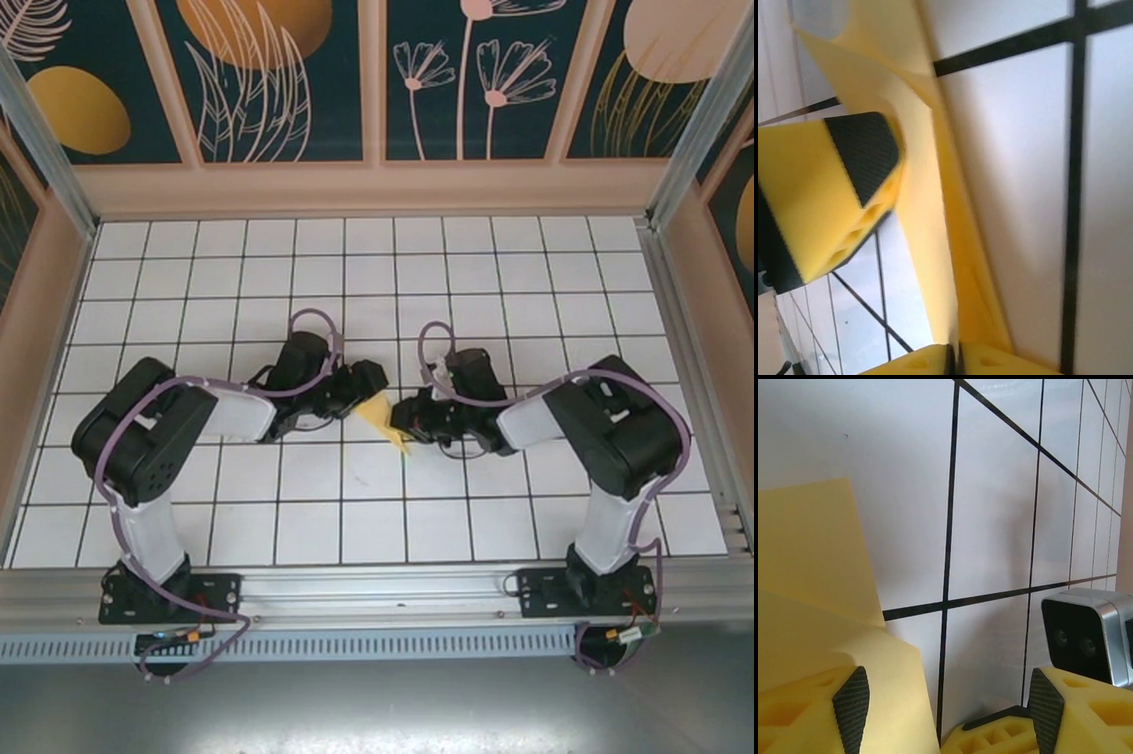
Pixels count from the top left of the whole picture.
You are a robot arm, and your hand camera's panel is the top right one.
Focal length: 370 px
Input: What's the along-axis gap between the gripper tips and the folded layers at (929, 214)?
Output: 1.0in along the approach axis.
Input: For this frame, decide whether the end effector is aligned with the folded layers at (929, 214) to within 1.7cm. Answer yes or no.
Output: no
